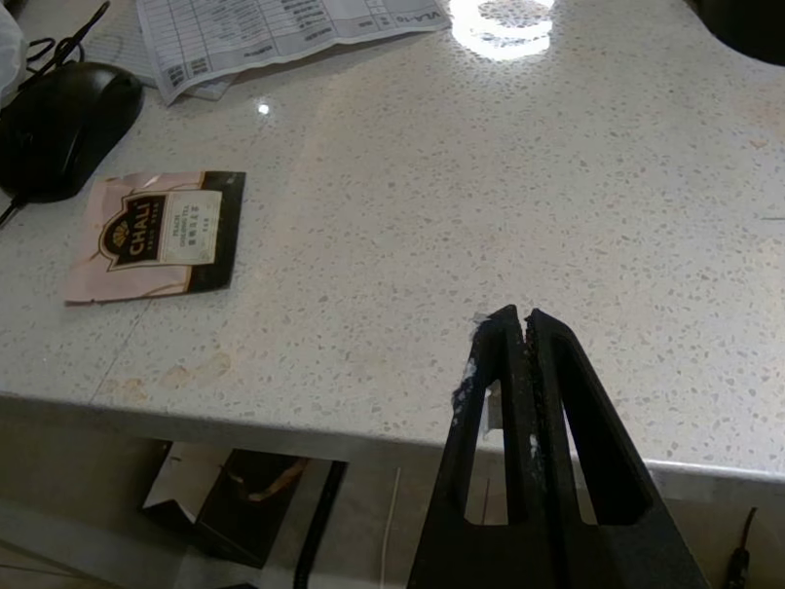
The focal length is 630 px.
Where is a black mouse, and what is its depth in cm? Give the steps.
Location: (67, 118)
Endpoints: (8, 191), (108, 65)
Size in pixels = √((108 - 8)² + (191 - 65)²) = 161 px
Physical size ≈ 11.2 cm
Distance from the camera = focal length × physical size / size in pixels = 630 × 11.2 / 161 = 43.8 cm
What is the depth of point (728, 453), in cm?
28.3
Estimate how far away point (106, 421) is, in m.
0.347
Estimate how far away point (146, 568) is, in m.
1.008
